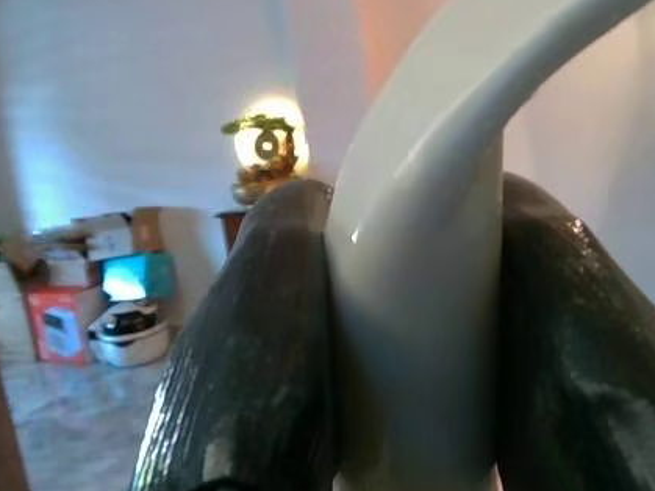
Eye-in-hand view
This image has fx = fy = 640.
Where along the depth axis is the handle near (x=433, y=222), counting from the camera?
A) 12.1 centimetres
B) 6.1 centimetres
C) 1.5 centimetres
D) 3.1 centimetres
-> B
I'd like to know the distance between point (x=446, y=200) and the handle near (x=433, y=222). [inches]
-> 0.1 inches
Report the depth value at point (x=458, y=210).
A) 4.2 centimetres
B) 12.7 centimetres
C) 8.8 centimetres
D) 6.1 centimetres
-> D
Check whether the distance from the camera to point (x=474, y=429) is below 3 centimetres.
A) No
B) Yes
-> A
